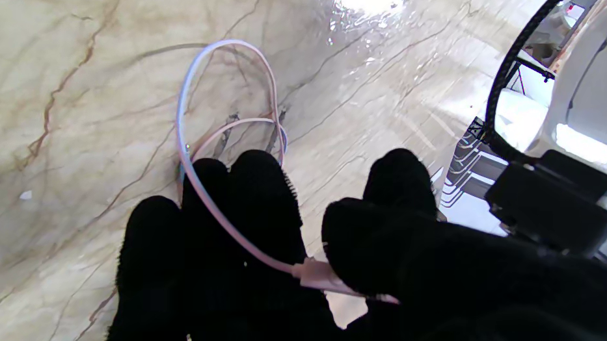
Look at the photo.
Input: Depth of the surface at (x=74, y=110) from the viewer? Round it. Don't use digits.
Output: sixteen centimetres
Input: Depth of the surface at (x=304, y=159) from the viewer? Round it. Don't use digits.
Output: thirty-six centimetres
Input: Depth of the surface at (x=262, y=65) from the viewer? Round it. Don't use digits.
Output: twenty-three centimetres
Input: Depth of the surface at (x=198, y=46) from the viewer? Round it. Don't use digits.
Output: nineteen centimetres
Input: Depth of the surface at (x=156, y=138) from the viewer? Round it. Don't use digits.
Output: twenty centimetres
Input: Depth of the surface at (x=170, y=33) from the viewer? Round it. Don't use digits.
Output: seventeen centimetres
